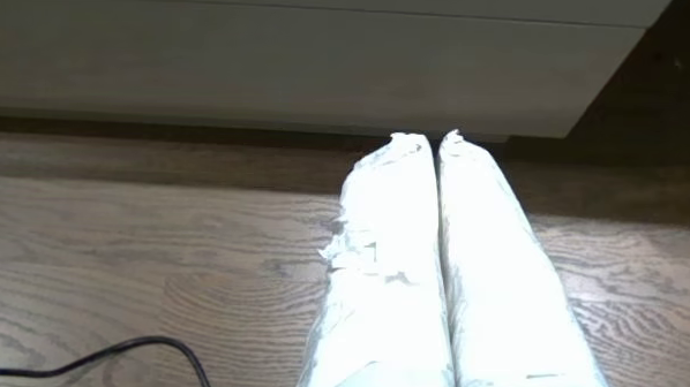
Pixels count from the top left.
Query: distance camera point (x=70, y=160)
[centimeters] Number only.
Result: 91.6
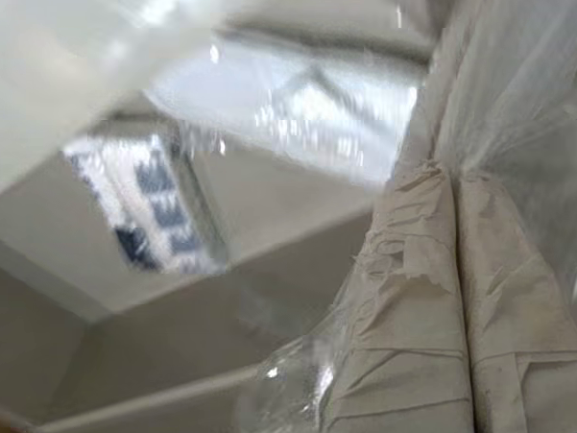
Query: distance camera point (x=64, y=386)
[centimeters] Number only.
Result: 80.2
